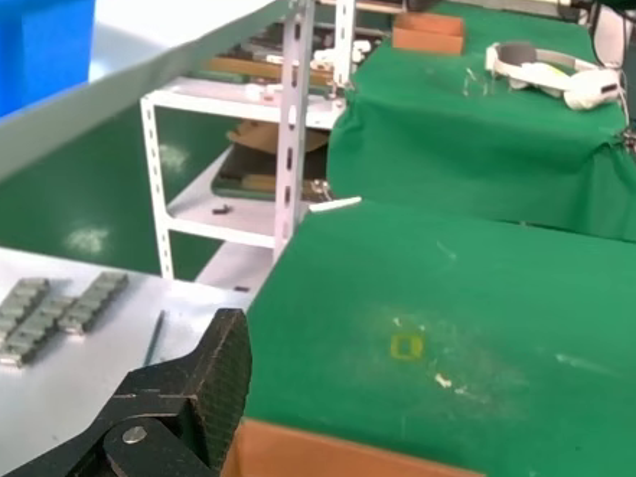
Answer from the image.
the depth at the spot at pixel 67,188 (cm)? 259.1cm
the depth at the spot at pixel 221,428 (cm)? 13.2cm
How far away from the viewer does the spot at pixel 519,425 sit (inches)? 20.0in
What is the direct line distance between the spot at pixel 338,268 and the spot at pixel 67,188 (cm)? 214.6cm
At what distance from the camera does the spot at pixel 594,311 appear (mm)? 650mm
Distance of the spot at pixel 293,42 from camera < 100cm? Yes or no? Yes
